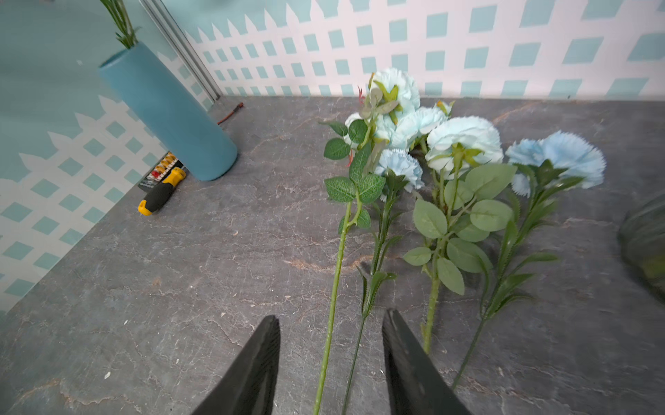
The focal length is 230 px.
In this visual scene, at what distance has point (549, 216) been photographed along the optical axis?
245 mm

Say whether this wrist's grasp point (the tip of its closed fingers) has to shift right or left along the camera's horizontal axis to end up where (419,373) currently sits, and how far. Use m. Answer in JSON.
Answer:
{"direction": "right", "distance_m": 0.027}

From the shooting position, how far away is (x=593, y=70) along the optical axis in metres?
0.324

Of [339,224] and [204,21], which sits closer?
[339,224]

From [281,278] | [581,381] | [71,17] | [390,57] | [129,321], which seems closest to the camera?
[581,381]

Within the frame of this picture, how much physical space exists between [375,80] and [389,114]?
0.052 metres

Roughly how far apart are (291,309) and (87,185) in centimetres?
62.4

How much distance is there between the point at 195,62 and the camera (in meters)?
0.685

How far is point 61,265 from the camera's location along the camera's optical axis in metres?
0.470

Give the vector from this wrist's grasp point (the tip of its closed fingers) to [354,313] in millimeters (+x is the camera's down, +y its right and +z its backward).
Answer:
(62, 29, -155)

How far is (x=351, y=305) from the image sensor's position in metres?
0.255

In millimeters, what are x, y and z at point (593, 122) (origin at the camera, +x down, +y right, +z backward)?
(-90, 331, -287)

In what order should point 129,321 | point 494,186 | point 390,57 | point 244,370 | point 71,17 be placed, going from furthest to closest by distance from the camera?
point 71,17 > point 390,57 > point 129,321 > point 494,186 > point 244,370

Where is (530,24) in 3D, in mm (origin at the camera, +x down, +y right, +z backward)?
(-228, 281, -320)

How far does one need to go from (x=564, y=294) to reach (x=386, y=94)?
283mm

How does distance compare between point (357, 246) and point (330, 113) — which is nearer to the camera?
point (357, 246)

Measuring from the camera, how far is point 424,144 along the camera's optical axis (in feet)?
1.063

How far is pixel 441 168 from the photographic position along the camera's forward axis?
0.959 ft

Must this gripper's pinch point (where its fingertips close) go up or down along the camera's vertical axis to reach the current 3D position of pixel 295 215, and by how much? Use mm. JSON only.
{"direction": "up", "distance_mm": 30}

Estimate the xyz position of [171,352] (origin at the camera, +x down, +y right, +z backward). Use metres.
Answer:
(0.176, -0.193, -0.288)

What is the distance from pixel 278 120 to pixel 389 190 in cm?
33.8

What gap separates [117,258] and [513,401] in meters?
0.584

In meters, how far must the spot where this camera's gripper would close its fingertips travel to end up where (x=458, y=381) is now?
0.173

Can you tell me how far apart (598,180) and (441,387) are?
27.9 cm

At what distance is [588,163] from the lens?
216 millimetres

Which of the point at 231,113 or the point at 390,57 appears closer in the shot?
the point at 390,57

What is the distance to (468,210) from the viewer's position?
0.801 ft
